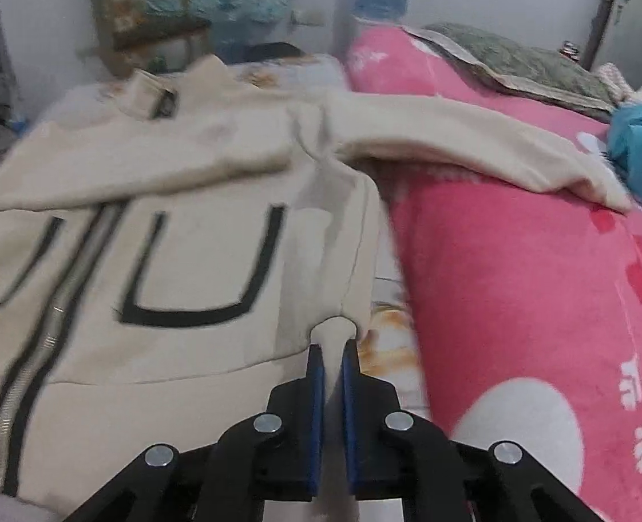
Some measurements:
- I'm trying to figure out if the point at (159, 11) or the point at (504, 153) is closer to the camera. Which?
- The point at (504, 153), it seems.
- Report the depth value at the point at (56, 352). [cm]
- 17.1 cm.
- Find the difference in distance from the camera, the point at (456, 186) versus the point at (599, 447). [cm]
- It's 15.5 cm farther away.
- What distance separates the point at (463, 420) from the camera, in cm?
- The point at (463, 420) sits about 18.3 cm away.
